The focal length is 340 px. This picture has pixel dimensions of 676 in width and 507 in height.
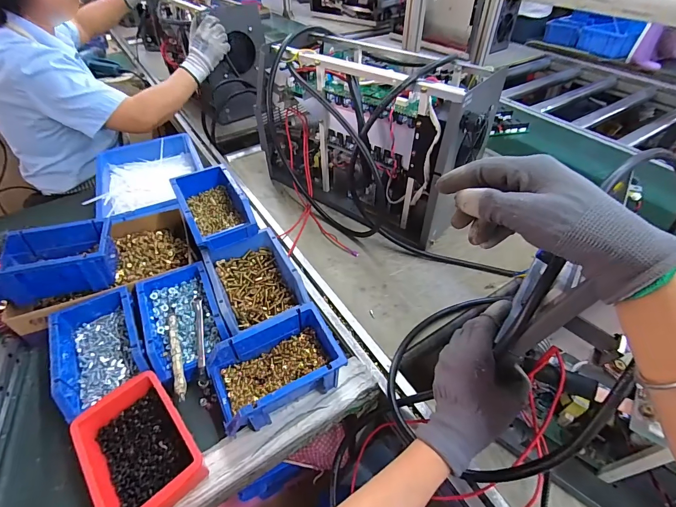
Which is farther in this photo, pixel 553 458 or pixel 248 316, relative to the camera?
pixel 248 316

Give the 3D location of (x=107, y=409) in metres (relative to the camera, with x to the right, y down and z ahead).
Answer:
(-0.281, 0.190, 0.415)

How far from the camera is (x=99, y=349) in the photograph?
1.588 ft

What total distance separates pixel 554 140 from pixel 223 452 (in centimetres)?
127.2

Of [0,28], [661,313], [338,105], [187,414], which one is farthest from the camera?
[0,28]

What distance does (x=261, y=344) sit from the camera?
48.2 centimetres

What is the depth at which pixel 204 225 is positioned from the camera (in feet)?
1.921

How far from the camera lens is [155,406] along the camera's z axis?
1.415 ft

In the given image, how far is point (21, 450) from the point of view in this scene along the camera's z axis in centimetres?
41.9

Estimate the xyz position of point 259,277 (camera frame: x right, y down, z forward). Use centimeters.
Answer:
(-13.2, 4.0, 57.7)

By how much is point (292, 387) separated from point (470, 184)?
296 mm

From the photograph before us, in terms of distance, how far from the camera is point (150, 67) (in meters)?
1.519

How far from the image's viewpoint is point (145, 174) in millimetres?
780

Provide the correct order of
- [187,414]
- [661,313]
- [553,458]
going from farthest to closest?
[187,414] > [553,458] > [661,313]

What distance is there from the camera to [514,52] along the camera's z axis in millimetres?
1686

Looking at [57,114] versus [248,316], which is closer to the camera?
[248,316]

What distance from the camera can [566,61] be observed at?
1588mm

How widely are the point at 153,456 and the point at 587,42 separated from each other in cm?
213.0

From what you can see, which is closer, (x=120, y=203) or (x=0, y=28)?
(x=120, y=203)

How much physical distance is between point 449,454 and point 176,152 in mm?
862

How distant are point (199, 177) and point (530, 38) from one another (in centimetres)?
185.7

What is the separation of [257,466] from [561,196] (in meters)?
0.423

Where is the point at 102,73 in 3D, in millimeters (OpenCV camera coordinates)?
(-948, -723, 1373)
